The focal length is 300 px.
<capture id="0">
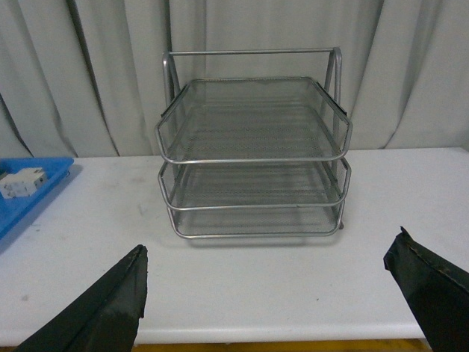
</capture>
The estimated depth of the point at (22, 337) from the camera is 352 mm.
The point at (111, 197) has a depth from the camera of 589 mm.
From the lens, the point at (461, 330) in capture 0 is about 73 mm away.
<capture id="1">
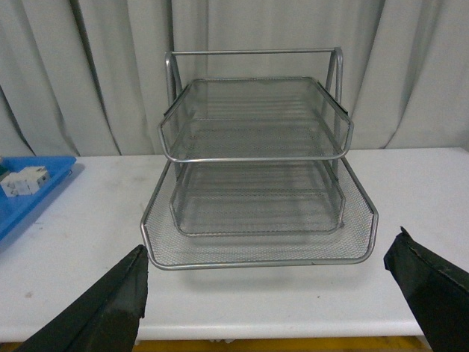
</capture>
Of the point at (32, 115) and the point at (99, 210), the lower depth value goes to the point at (99, 210).
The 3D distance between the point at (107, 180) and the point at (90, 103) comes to 180 mm.
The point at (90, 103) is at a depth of 663 mm.
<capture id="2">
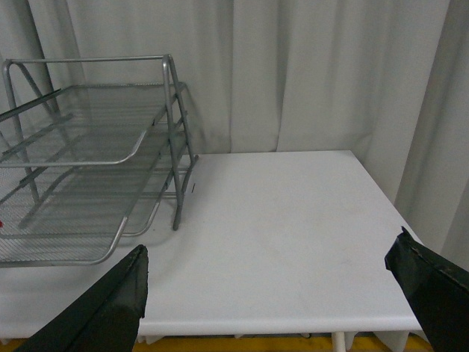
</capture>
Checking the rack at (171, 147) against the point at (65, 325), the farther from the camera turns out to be the rack at (171, 147).
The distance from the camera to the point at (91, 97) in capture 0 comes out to 654 mm.
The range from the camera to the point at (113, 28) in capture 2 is 590 mm.
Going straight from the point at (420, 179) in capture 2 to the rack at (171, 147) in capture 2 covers 618 mm.
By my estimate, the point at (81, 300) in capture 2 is 73 mm from the camera.
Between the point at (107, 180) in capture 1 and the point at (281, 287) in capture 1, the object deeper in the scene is the point at (107, 180) in capture 1.
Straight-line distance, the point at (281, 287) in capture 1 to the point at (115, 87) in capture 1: 532 mm.
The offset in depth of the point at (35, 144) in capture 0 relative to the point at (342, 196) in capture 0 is 314 mm.
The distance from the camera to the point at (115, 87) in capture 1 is 646 mm.
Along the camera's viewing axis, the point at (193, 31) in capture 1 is 587 mm out.
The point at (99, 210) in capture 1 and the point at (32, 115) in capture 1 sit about 318 mm from each other.
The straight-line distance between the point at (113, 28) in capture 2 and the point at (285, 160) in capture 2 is 460 mm.
